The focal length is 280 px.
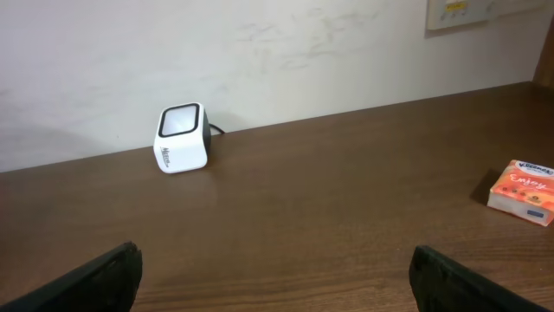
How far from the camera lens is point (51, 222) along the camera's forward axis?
0.438 m

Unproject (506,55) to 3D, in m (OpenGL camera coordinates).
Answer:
(0.479, 0.204, -0.573)

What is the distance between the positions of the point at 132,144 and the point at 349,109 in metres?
0.497

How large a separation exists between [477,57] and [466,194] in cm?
38.5

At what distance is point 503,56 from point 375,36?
278 millimetres

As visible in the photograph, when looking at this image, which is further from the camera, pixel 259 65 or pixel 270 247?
pixel 259 65

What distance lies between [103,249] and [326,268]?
0.288 metres

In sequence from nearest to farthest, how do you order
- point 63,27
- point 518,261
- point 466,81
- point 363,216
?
point 518,261 < point 363,216 < point 63,27 < point 466,81

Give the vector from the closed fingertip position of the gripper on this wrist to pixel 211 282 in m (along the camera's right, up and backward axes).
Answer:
(-0.066, -0.098, -0.199)

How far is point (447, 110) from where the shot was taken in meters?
0.548

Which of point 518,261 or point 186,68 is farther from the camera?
point 186,68

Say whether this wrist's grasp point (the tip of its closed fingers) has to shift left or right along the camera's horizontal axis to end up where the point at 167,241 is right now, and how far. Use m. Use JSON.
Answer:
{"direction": "left", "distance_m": 0.136}

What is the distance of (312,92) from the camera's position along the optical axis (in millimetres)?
598

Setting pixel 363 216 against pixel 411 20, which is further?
pixel 411 20

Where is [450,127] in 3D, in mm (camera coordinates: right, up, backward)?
(308, 47, -488)

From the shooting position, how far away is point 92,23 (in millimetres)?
519

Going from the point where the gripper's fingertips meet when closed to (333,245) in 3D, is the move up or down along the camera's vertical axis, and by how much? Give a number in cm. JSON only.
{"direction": "down", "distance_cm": 6.5}

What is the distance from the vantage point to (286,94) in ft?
1.964

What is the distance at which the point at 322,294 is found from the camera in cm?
26.1

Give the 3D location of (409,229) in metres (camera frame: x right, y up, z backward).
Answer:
(0.150, -0.082, -0.310)

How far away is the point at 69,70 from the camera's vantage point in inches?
22.01

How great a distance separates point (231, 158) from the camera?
52.3 cm

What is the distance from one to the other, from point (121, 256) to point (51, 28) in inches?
24.89

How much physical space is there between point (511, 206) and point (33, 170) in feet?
2.849

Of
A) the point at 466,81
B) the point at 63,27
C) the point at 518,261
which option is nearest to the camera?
the point at 518,261

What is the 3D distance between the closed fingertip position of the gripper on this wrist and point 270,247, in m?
0.237

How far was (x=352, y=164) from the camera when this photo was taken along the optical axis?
440 mm
